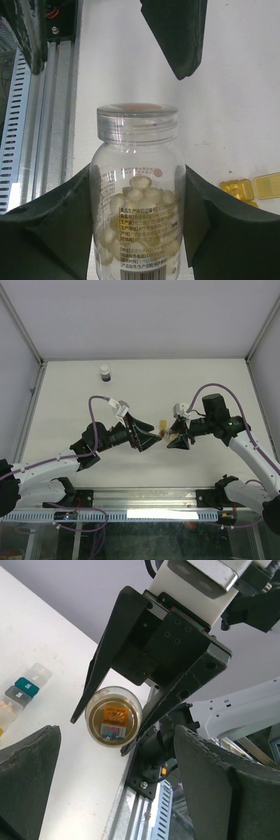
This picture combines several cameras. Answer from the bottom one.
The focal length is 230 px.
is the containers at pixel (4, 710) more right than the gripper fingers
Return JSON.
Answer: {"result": false}
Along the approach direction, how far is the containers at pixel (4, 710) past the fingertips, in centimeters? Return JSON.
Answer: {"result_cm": 13.3}
